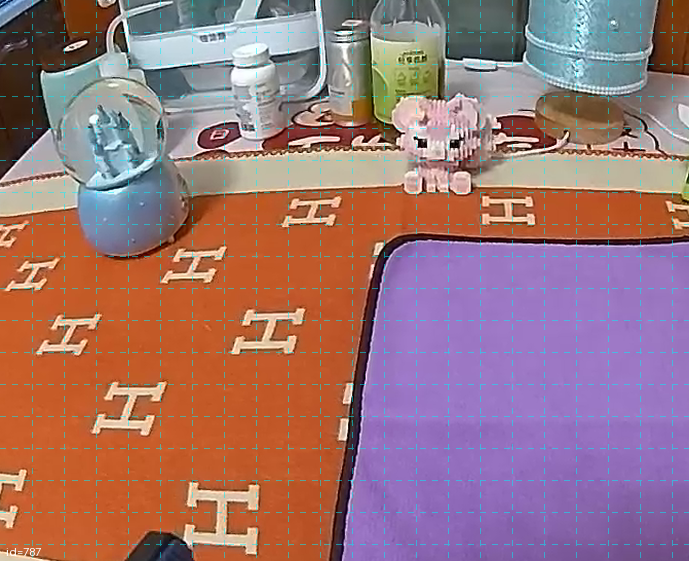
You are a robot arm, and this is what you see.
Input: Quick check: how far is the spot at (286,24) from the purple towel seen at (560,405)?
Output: about 20.6 inches
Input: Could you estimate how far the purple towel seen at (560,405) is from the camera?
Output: about 14.8 inches
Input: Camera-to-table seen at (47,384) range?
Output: about 17.7 inches
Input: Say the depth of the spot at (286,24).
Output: about 26.9 inches
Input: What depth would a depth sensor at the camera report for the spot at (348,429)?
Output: about 15.0 inches
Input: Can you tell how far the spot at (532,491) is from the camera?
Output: about 13.1 inches
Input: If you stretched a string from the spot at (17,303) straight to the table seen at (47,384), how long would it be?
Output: about 4.9 inches
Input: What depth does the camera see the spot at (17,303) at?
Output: about 20.9 inches
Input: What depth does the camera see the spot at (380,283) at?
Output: about 18.5 inches
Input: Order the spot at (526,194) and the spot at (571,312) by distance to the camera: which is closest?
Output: the spot at (571,312)
